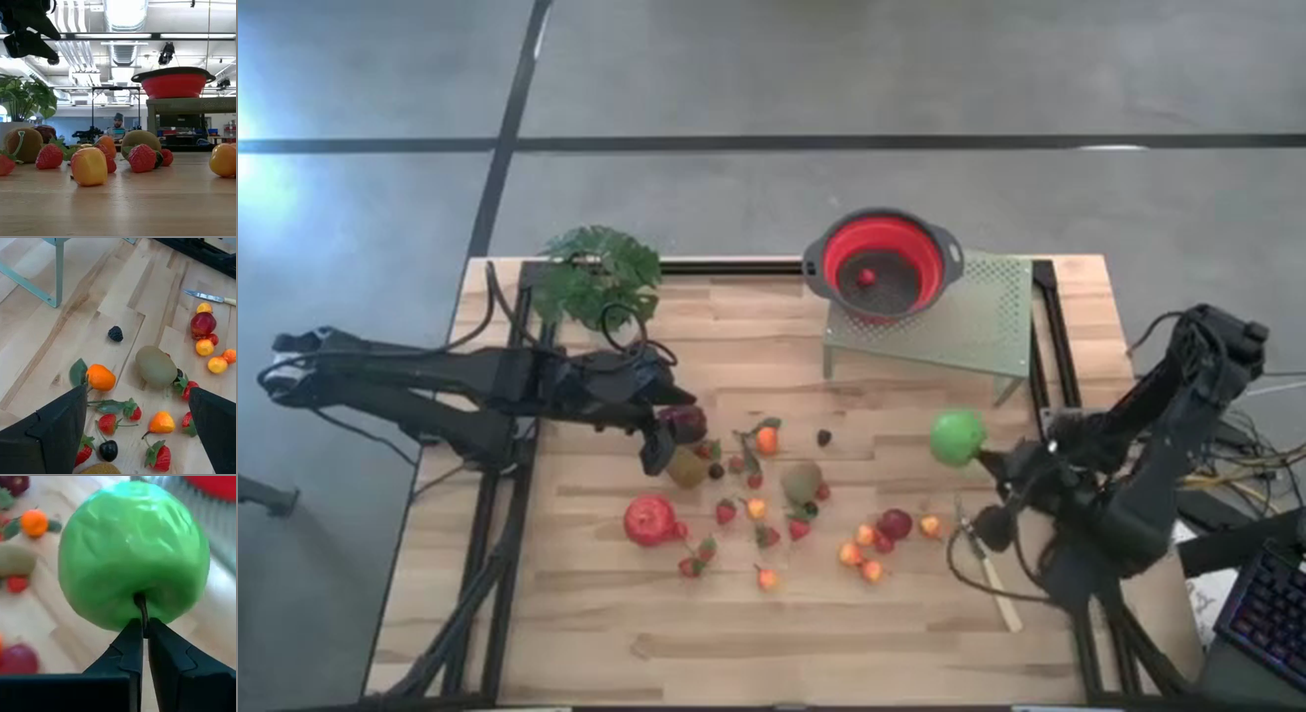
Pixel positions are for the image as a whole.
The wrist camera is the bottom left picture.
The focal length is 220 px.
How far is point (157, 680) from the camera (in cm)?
8.2
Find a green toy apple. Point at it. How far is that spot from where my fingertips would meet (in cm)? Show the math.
Where the fingertips would meet: at (149, 630), depth ≈ 10.9 cm
Green toy apple: at (133, 553), depth ≈ 9.6 cm
Ahead = object depth - fingertip depth = 9.6 - 10.9 = -1.3 cm
Right of the fingertips ≈ -0.9 cm
Down from the fingertips ≈ -3.6 cm
Straight-line distance = √(ahead² + right² + down²) = √((-1.3)² + (-0.9)² + (-3.6)²) = 3.9 cm
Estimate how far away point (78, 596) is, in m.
0.112
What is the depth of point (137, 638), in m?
0.082
